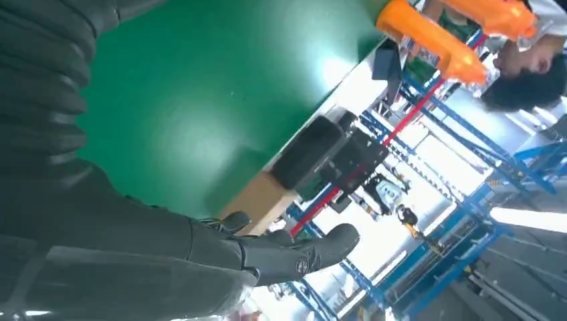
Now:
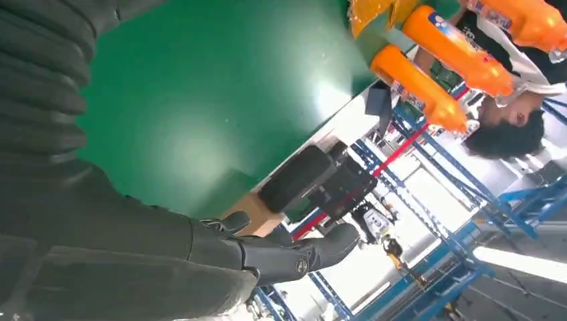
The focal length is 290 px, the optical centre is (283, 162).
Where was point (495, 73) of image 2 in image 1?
[516, 13]
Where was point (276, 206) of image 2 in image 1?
[289, 184]
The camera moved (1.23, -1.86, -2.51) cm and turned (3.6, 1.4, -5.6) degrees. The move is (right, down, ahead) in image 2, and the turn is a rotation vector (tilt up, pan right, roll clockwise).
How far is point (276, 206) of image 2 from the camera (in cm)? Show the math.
Same point in image 1: (289, 184)
Lens distortion: small
Corrected for the turn = (289, 184) rotated by (-3.6, -1.4, 5.6) degrees = (279, 203)
Shift in x = 279 - 276 = 3 px, too small to triangulate
Depth ≈ 92.1 cm
